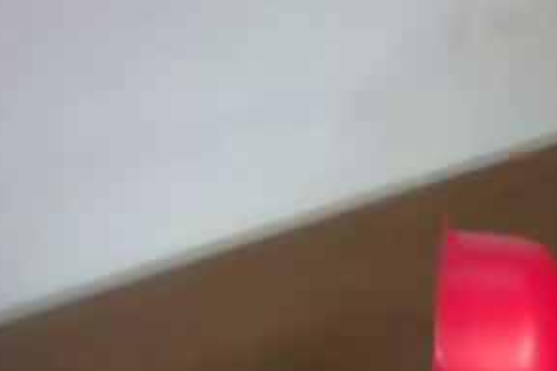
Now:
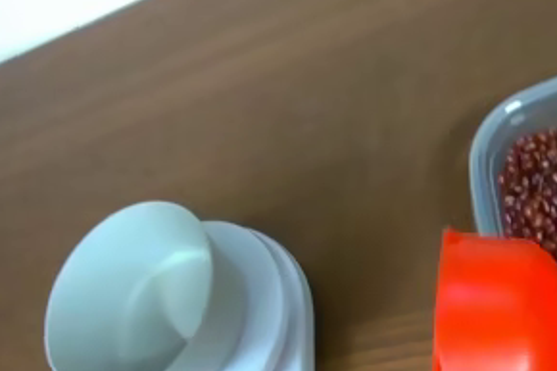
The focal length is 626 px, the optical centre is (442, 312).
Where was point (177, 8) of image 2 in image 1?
[219, 272]
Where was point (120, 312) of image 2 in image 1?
out of view
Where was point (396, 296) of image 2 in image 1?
out of view
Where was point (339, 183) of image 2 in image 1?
out of view
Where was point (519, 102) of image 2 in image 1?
out of view
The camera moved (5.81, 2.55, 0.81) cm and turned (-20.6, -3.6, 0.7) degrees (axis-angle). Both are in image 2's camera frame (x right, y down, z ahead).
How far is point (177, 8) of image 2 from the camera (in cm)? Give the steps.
In image 1: (219, 272)
Lens distortion: small
Corrected for the turn = (219, 272) rotated by (20.6, 3.6, -0.7) degrees = (243, 36)
Shift in x = 243 − 177 = 66 px
Pixels from centre = 243 − 442 = -199 px
Depth = (focal length × move right − pixels from centre × move ahead) ÷ shift = (626 × 5.81 − (-199) × 0.81) ÷ 66 = (3637.06 − (-161.19)) ÷ 66 = 3798.25 ÷ 66 = 57.5 cm
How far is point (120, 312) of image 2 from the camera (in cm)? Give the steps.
In image 1: out of view, so can't triangulate
Depth by eye ≈ 39.9 cm
